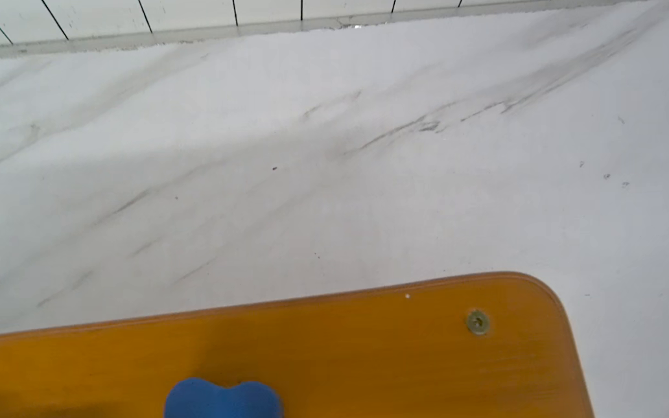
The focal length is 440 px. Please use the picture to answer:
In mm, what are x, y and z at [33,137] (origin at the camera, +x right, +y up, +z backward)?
(-248, 55, -333)

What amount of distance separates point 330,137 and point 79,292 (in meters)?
0.22

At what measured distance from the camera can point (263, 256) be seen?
31.3 centimetres

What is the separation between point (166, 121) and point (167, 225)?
85mm

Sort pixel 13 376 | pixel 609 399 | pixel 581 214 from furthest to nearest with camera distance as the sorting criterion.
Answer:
1. pixel 581 214
2. pixel 609 399
3. pixel 13 376

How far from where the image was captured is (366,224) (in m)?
0.33

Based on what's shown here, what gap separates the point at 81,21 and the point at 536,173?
1.292ft

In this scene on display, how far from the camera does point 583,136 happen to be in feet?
1.20

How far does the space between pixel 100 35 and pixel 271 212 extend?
0.23 metres

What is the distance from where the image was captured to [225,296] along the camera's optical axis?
0.30 meters

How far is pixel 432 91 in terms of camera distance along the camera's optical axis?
372mm

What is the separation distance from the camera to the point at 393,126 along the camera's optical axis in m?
0.36

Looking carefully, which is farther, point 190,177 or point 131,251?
point 190,177

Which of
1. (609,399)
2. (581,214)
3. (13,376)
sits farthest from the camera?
(581,214)

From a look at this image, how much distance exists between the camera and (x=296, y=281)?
0.31 m

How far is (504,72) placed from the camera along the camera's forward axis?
0.38 meters

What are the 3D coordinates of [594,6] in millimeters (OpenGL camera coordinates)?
(210, 153, -410)

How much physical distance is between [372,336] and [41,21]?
39.3 cm

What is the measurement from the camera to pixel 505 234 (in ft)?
1.09

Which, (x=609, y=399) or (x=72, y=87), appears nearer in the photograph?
(x=609, y=399)

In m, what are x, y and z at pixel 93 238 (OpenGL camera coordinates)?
(-0.184, -0.021, -0.308)

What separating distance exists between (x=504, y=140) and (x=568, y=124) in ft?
0.17
